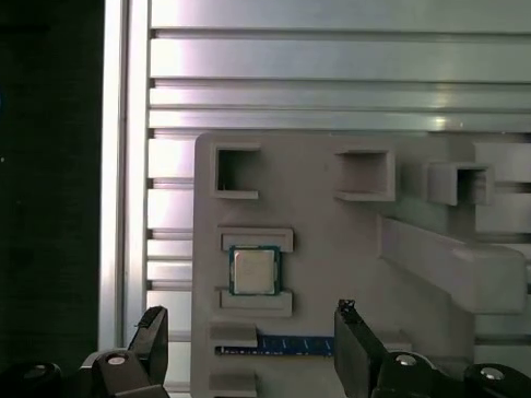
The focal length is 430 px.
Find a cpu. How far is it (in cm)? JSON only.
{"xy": [254, 271], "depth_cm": 32.0}
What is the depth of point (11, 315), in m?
1.21
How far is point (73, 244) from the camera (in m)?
1.22
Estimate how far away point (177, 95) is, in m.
0.35
